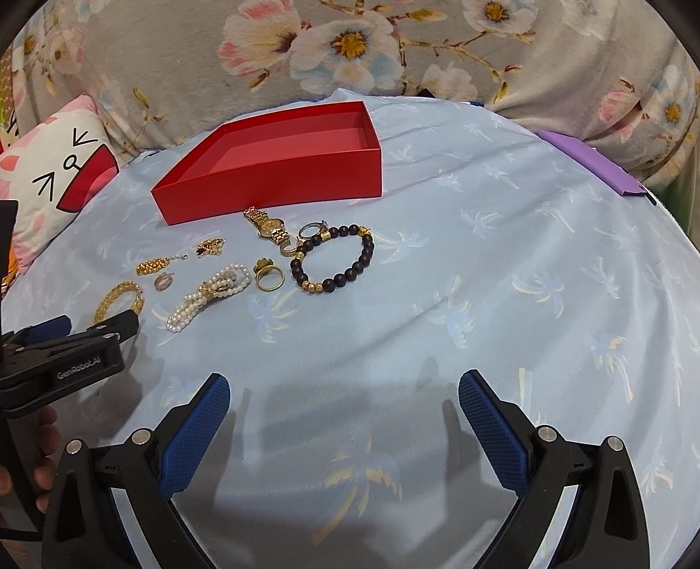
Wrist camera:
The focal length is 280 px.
**Estimate the distance between the camera and the surface at (505,137).**
395 mm

**Give me the depth of the surface at (309,293).**
180 mm

**How far into the scene is the surface at (484,151), counting from the camera?**
348 mm

